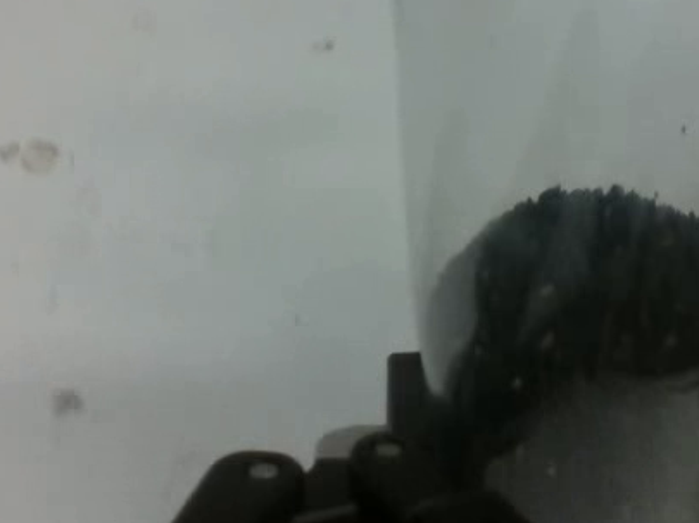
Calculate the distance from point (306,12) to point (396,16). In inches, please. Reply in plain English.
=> The actual distance between point (306,12) and point (396,16) is close to 1.3 inches.
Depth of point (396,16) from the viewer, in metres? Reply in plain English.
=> Measured from the camera, point (396,16) is 0.370 metres away.
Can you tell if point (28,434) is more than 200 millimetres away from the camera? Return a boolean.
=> true
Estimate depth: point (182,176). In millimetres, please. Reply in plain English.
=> Point (182,176) sits 337 millimetres from the camera.
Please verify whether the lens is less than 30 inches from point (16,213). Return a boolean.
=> true
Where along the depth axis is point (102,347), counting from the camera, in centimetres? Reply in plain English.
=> Along the camera's viewing axis, point (102,347) is 30.4 centimetres out.
